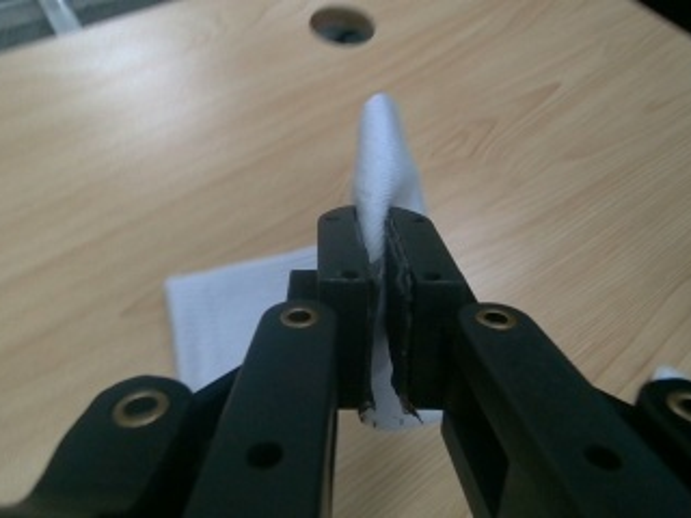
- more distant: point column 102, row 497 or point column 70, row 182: Point column 70, row 182
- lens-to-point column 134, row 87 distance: 29 centimetres
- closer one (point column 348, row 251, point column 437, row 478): Point column 348, row 251
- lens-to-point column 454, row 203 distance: 27 centimetres
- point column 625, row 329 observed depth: 24 centimetres
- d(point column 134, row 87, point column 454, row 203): 21 centimetres
